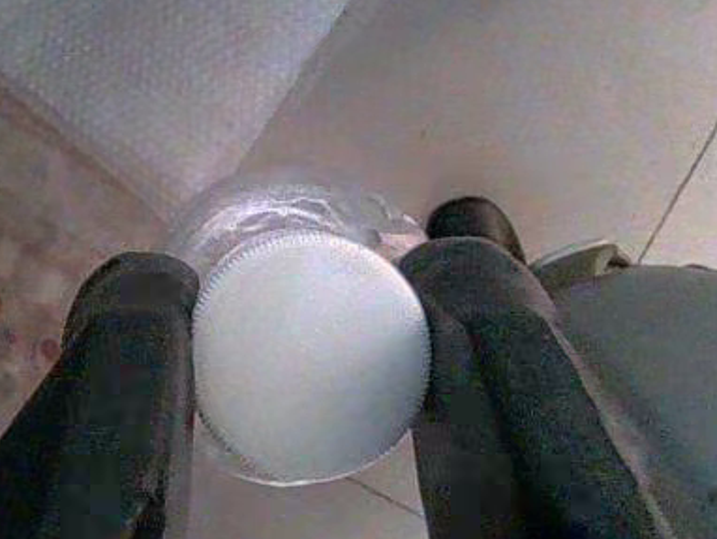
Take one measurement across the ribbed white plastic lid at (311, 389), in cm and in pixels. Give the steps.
Actual span ≈ 2.9 cm
Endpoints: (311, 231), (311, 479)
Span in pixels = 479 - 231 = 248 px
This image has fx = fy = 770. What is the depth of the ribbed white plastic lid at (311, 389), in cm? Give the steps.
Depth = focal length * actual span / span in pixels = 770 * 2.9 / 248 = 9.0 cm
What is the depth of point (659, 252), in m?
0.58
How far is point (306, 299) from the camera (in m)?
0.09
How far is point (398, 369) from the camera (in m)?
0.09
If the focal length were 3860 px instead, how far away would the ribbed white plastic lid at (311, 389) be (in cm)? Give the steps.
Depth = focal length * actual span / span in pixels = 3860 * 2.9 / 248 = 45.1 cm
